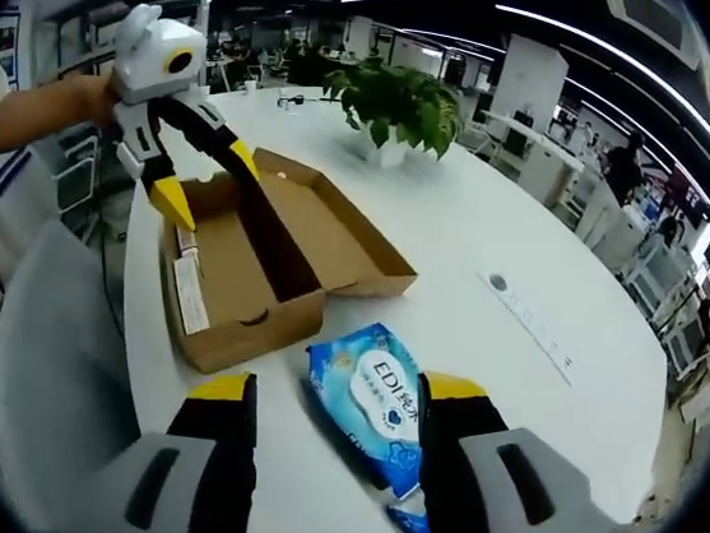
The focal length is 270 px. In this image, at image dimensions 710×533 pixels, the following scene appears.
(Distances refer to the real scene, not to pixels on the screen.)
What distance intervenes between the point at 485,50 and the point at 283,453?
22.016ft

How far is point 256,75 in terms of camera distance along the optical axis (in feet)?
13.29

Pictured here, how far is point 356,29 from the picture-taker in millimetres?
4526

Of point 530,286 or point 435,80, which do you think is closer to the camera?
point 530,286

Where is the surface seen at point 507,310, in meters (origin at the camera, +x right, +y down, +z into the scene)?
(0.270, 0.078, 0.414)

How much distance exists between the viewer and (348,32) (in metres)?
4.54

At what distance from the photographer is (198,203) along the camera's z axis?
1.310 feet

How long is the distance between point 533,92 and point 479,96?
1.19 metres

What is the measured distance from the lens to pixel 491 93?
4220 mm

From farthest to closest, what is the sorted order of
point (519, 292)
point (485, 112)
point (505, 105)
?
1. point (505, 105)
2. point (485, 112)
3. point (519, 292)

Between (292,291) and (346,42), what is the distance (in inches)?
270.01

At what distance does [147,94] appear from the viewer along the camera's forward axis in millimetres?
139

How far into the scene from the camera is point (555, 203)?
2610 mm

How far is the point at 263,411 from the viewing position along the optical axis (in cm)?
24.9

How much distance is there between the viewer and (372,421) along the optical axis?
217 millimetres

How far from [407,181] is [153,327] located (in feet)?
2.08

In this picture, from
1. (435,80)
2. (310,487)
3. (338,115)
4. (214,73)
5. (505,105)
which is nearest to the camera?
(310,487)

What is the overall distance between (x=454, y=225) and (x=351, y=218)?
9.88 inches

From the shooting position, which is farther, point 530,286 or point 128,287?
point 530,286

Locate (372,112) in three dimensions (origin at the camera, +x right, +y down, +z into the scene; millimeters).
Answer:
(47, -359, 557)

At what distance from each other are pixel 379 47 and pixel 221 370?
7.10 m

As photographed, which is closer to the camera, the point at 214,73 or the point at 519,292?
the point at 519,292

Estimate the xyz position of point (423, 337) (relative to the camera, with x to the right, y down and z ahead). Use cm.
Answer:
(9.5, 9.7, 35.4)
